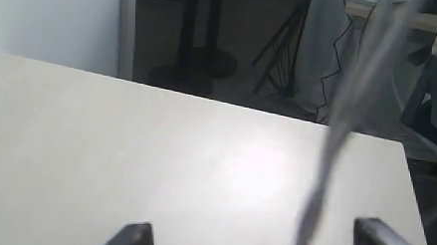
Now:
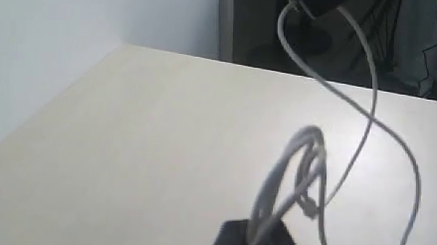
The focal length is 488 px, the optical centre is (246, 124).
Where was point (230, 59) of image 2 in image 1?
[129, 77]
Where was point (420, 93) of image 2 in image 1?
[318, 119]
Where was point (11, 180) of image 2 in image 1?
out of view
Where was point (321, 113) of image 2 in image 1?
[220, 136]
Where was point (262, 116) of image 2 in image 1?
[157, 137]
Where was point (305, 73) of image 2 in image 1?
[208, 95]
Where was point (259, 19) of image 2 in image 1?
[164, 39]
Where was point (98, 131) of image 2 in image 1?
out of view
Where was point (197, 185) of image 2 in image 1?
[78, 214]
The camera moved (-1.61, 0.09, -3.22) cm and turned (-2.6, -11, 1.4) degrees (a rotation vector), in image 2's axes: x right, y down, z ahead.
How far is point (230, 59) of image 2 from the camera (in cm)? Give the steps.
Match in image 1: (129, 77)
Lens distortion: small
Without the rotation = (129, 77) rotated by (2.6, 11, -1.4) degrees = (223, 58)
Parallax in x = 223 - 230 = -7 px, too small to triangulate
Depth ≈ 152.1 cm
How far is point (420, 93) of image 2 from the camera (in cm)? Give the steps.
Match in image 1: (318, 119)
Lens distortion: small
Without the rotation = (318, 119) rotated by (2.6, 11, -1.4) degrees = (418, 93)
Parallax in x = 418 - 420 = -2 px, too small to triangulate
Depth ≈ 184.5 cm
